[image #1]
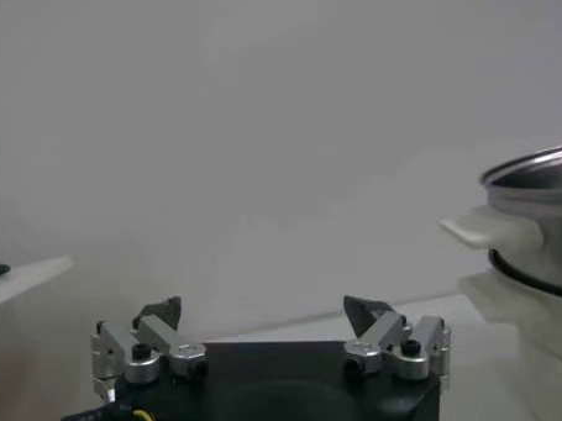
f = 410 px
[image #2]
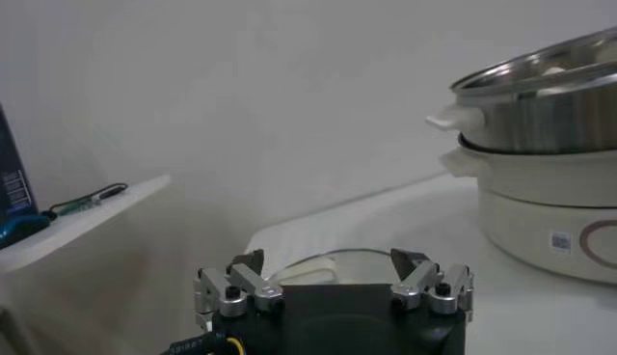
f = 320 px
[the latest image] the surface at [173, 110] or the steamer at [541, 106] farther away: the surface at [173, 110]
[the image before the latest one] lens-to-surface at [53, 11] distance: 0.640m
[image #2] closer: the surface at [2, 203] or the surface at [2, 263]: the surface at [2, 263]
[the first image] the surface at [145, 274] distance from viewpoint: 0.701m
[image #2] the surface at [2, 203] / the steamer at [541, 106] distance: 0.909m
